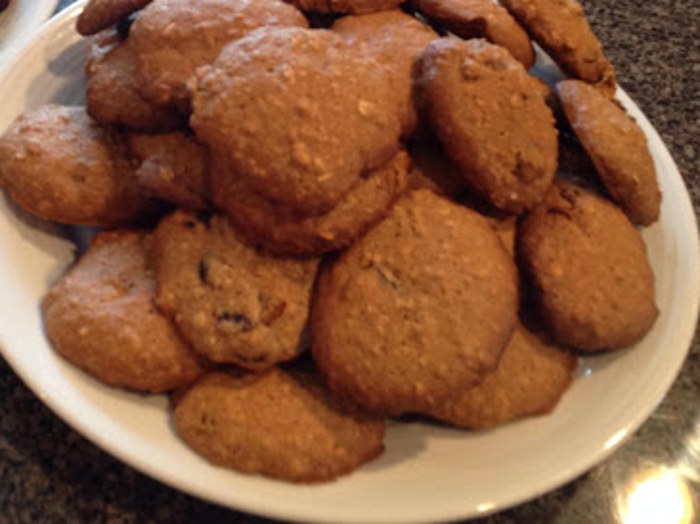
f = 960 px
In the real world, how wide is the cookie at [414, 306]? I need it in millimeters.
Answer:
60 mm
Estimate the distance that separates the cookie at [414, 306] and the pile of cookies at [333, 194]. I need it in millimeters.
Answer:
44 mm
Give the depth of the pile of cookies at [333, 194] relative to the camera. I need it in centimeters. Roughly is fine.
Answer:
30 cm
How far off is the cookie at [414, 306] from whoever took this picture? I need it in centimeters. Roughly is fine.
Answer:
30 cm
